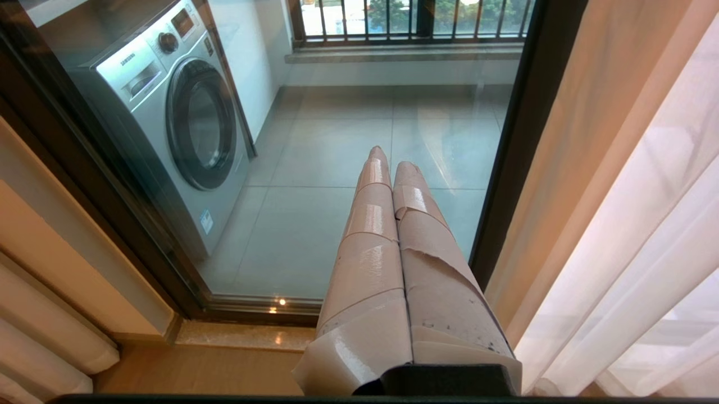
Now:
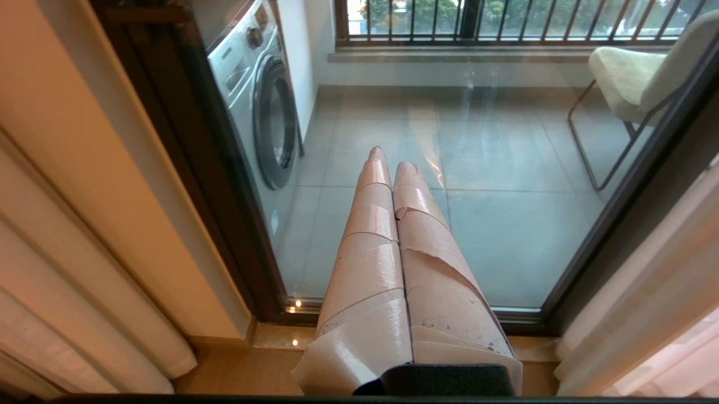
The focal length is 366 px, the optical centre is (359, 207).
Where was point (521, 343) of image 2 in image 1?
hidden
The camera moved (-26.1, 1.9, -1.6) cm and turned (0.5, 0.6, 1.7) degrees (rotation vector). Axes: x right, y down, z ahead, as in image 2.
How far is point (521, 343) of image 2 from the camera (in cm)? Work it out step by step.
Match in image 1: hidden, so can't triangulate
Estimated depth ~ 122.6 cm
